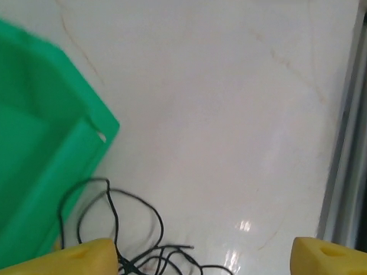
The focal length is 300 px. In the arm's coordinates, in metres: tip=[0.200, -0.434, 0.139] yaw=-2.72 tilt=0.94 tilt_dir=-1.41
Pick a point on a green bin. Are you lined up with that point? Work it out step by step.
Green bin: pixel (22, 150)
Going straight down, the gripper lands at: (143, 269)
Gap right in the image ≈ -0.085 m
Gap up in the image ≈ 0.070 m
Image right, in the arm's axes = (cos(yaw), sin(yaw)) = (cos(-2.72), sin(-2.72)) = (-0.912, -0.409)
Image up, in the arm's axes = (-sin(yaw), cos(yaw)) = (0.409, -0.912)
Move = gap right * image right + gap up * image up = -0.085 * (-0.912, -0.409) + 0.070 * (0.409, -0.912) = (0.106, -0.029) m
Goal = tip + move = (0.200, -0.434) + (0.106, -0.029) = (0.306, -0.463) m
Length of the move = sqrt(0.106^2 + (-0.029)^2) = 0.110 m
Lined up (within 0.02 m)? 0.110 >= 0.02, so no
